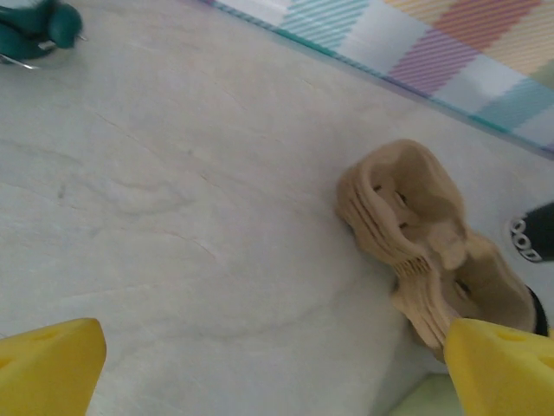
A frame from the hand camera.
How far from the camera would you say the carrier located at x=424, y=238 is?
11.8 in.
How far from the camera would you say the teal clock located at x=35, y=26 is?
10.7 in.
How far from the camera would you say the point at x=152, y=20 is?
14.5 in.
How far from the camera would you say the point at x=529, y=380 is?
2.5 in.
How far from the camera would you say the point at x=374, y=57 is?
18.8 in.
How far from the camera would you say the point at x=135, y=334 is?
10.1 in.
